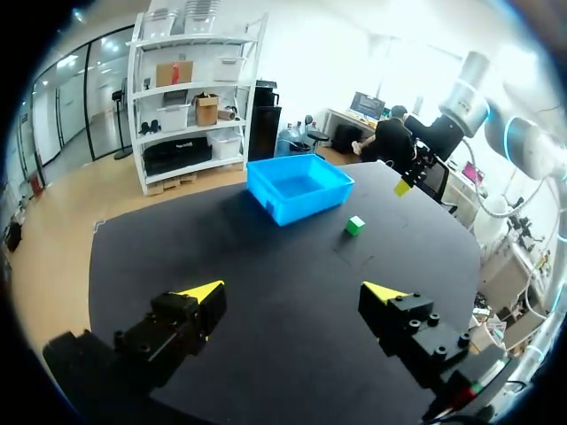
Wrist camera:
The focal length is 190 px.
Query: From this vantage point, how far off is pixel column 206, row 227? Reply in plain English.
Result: Along the camera's viewing axis, pixel column 206, row 227 is 347 mm out.
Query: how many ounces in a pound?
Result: 16 ounces
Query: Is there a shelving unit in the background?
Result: Yes, a white one stands behind the table.
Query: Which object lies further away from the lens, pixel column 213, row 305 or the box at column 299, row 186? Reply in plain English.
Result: Between pixel column 213, row 305 and the box at column 299, row 186, the more distant from the lens is the box at column 299, row 186.
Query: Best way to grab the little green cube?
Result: Gentle pinch on two opposite sides
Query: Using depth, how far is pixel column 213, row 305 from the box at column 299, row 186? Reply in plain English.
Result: The estimated distance from the box at column 299, row 186 to pixel column 213, row 305 is 447 mm.
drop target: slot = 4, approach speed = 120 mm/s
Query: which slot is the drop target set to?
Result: Slot 4
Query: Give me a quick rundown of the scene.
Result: A dark tabletop is seen past a pair of black gripper jaws with yellow tips, and another robot arm reaches in from the right. A few items sit on the table in a bright room. Behind it are a white shelving unit and a person at a desk.
